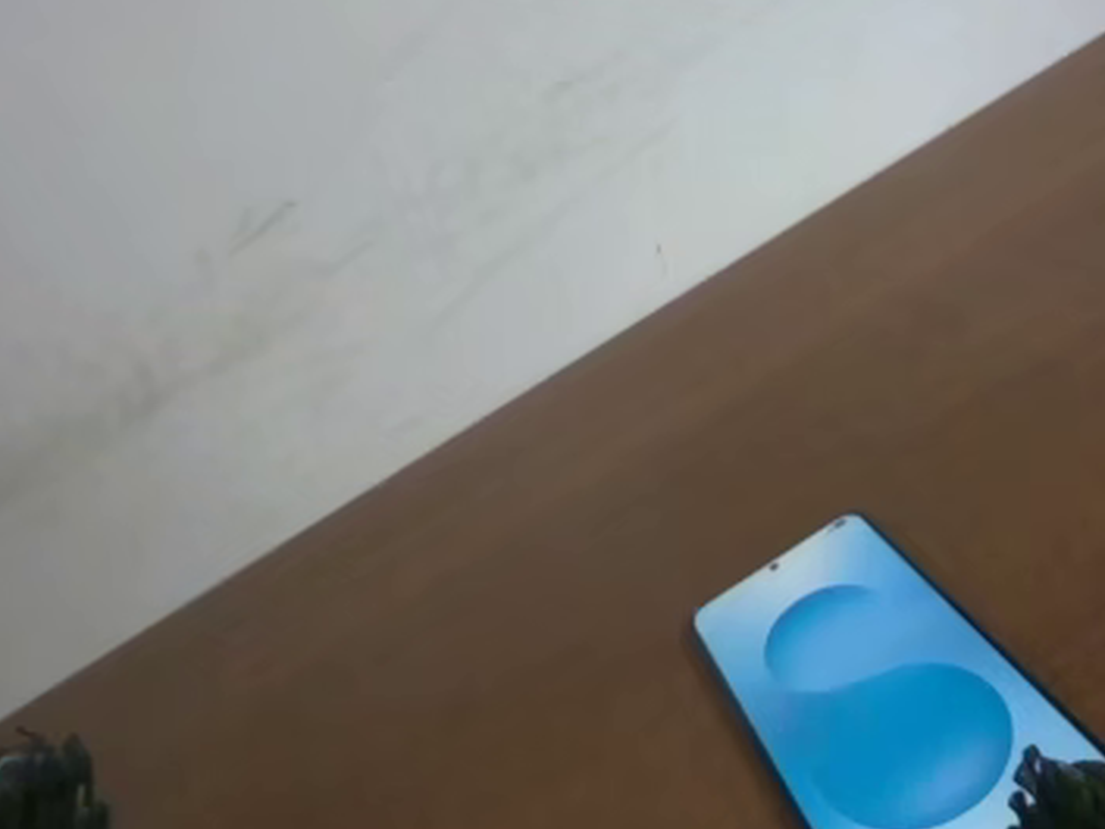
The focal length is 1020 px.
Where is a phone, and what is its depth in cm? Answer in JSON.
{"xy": [896, 711], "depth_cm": 29.5}
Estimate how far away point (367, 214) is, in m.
0.584
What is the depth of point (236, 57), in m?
0.537
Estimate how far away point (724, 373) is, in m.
0.533
